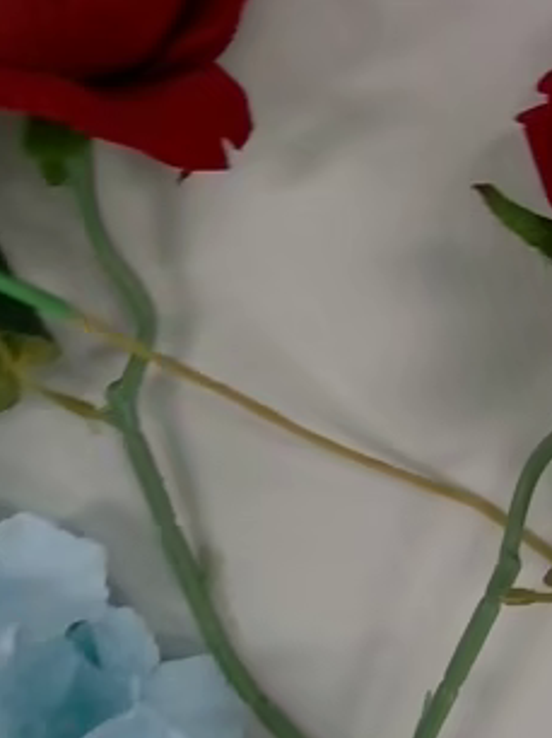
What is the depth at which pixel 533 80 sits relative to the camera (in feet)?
0.64

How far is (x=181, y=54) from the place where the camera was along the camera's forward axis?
171 mm

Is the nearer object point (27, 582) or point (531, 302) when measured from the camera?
point (531, 302)

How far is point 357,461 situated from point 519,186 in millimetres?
80

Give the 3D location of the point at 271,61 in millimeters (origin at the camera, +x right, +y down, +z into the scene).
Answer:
(-1, -65, 206)

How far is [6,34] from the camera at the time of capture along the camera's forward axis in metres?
0.15

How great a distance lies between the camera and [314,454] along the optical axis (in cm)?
24.3

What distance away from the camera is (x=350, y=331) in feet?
0.74

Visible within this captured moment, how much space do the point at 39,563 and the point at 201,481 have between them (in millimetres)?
48

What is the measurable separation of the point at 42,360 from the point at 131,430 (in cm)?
2.9

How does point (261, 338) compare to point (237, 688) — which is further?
point (237, 688)

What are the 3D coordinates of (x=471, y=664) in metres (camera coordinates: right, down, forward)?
(0.054, 0.082, 0.258)

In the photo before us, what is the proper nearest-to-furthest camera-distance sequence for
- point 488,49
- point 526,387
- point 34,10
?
point 34,10 → point 488,49 → point 526,387

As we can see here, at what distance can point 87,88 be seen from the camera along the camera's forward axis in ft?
0.53

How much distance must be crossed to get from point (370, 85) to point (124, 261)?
73 millimetres

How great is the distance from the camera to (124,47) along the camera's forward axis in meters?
0.16

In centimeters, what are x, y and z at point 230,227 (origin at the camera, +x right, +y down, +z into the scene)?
(-1.0, -3.3, 22.3)

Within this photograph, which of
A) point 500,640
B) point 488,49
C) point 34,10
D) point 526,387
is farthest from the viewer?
point 500,640

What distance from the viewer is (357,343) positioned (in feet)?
0.75

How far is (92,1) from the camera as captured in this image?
5.92 inches

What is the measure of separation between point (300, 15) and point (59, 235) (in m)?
0.08

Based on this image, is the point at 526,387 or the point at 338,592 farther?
the point at 338,592

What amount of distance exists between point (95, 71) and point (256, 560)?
0.473ft
